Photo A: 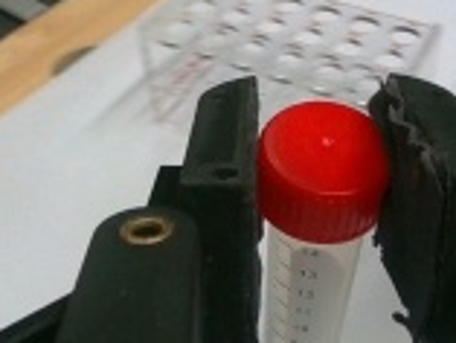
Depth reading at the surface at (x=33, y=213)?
approximately 36.8 cm
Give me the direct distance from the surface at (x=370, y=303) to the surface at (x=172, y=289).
approximately 26.6 cm
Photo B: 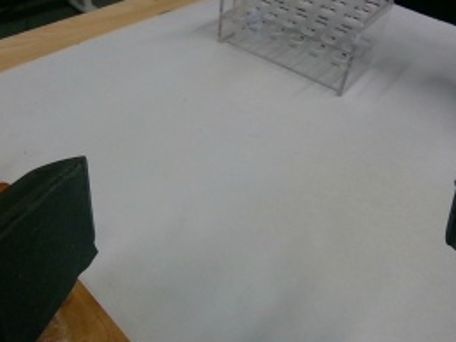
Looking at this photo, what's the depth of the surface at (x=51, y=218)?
approximately 7.1 cm
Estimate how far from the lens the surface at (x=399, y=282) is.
approximately 23.3 cm
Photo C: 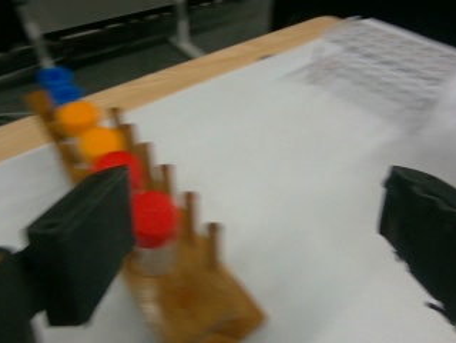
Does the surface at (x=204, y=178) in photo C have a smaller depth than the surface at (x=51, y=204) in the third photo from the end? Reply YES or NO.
YES
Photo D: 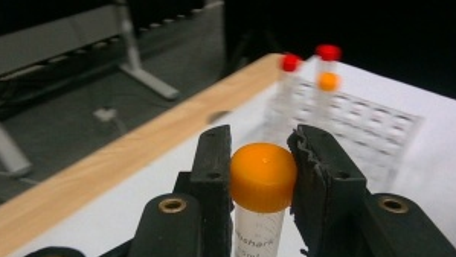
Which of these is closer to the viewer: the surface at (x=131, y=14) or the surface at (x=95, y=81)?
the surface at (x=95, y=81)
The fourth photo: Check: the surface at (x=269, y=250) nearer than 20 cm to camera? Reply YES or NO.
YES
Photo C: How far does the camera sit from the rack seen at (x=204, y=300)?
approximately 20.4 cm
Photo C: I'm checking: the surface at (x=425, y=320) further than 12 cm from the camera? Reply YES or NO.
YES
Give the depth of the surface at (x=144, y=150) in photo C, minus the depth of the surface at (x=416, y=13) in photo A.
-23.6 cm
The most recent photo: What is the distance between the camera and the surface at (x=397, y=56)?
approximately 111.0 cm
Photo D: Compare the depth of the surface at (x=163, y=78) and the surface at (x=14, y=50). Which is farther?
the surface at (x=163, y=78)
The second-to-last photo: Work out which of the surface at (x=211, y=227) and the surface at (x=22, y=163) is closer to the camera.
the surface at (x=211, y=227)
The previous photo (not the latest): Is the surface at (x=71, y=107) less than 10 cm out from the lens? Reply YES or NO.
NO
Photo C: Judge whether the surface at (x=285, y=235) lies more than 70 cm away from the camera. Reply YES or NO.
NO
